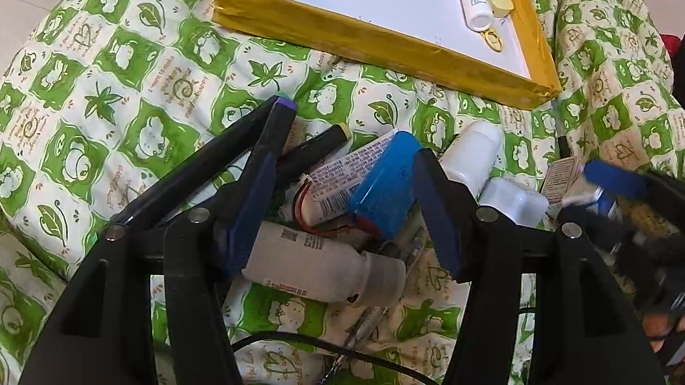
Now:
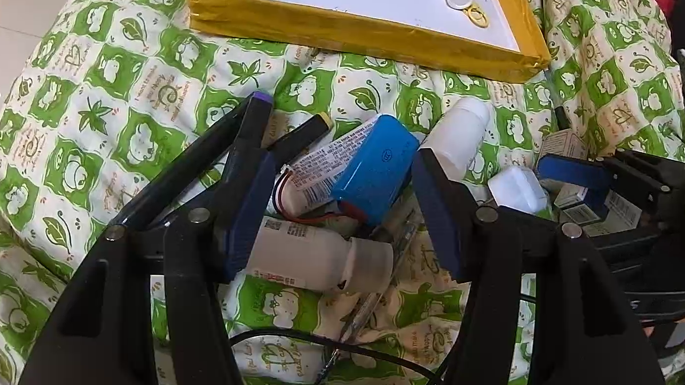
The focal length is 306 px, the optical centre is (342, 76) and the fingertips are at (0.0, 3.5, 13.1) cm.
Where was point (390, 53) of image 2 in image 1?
[409, 68]
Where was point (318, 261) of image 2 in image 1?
[328, 273]
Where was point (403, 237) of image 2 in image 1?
[411, 253]
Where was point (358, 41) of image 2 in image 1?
[380, 53]
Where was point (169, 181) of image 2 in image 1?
[180, 181]
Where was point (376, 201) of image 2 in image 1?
[390, 217]
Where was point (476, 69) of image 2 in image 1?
[489, 93]
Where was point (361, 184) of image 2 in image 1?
[376, 198]
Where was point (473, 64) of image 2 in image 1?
[487, 88]
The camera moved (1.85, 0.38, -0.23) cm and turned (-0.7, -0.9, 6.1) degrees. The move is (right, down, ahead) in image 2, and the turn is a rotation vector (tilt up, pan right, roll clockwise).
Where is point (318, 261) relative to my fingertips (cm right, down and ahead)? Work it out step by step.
Match in image 1: (328, 273)
Lens distortion: too large to triangulate
Estimated depth: about 12.4 cm
Right of the camera: about -1.1 cm
Down from the camera: about 8.6 cm
From the fingertips = (right, down, depth) - fingertips = (-1.1, 8.6, 12.4) - (0.0, 3.5, 13.1) = (-1.1, 5.1, -0.7) cm
Is that point where the fingertips would close? no
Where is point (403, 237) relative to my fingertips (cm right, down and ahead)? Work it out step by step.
Match in image 1: (411, 253)
Lens distortion: too large to triangulate
Estimated depth: about 16.3 cm
Right of the camera: about 3.7 cm
Down from the camera: about 9.7 cm
From the fingertips = (right, down, depth) - fingertips = (3.7, 9.7, 16.3) - (0.0, 3.5, 13.1) = (3.7, 6.2, 3.2) cm
Is that point where the fingertips would close? no
